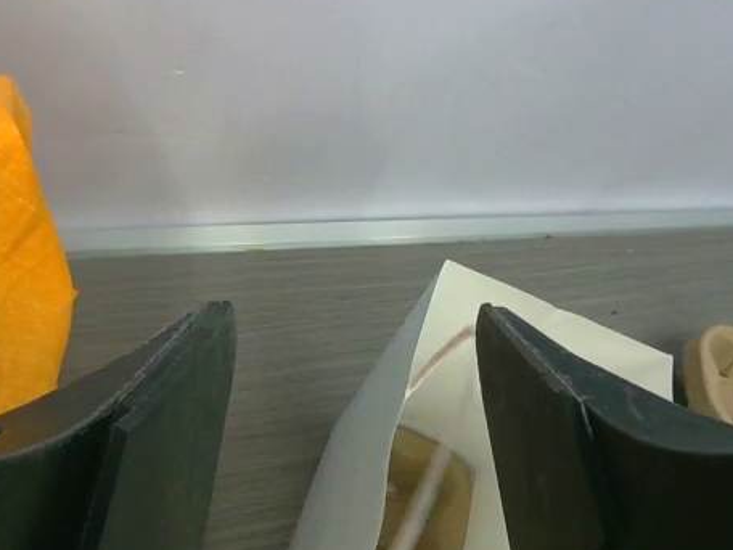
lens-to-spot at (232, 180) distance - 53 cm.
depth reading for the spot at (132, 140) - 46 cm.
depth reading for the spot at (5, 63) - 38 cm.
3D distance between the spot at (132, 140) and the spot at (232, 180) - 9 cm.
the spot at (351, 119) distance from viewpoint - 49 cm.
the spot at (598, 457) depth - 8 cm.
